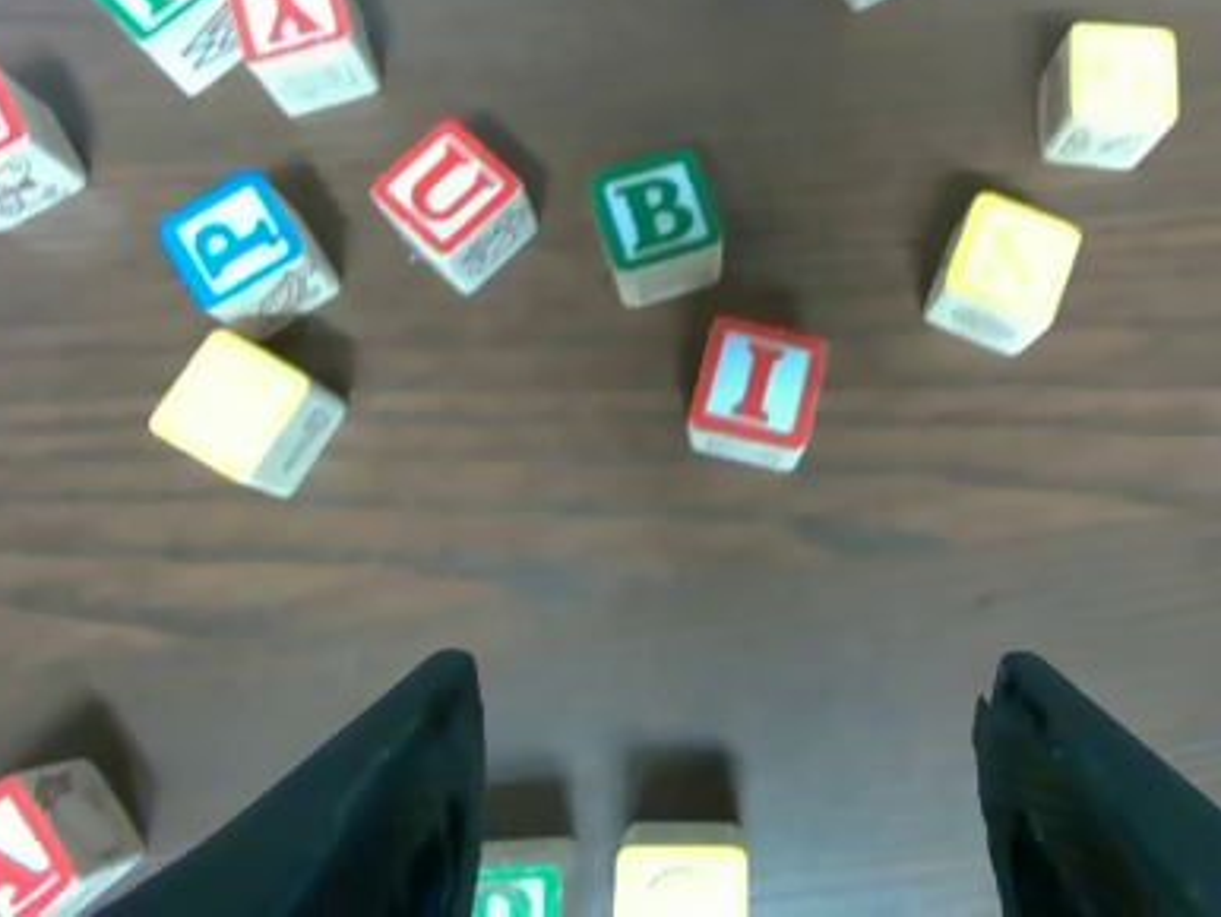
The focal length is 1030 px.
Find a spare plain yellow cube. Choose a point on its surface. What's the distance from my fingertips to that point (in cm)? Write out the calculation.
Where the fingertips would meet: pixel (715, 712), depth ~ 9.5 cm
Spare plain yellow cube: pixel (1004, 267), depth ~ 27.0 cm
Ahead = object depth - fingertip depth = 27.0 - 9.5 = 17.5 cm
Right of the fingertips ~ 7.4 cm
Down from the fingertips ~ -5.5 cm
Total distance = sqrt(ahead**2 + right**2 + down**2) = sqrt(17.5**2 + 7.4**2 + (-5.5)**2) = 19.8 cm
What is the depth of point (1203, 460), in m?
0.289
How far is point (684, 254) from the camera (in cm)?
27.0
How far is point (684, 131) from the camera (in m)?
0.312
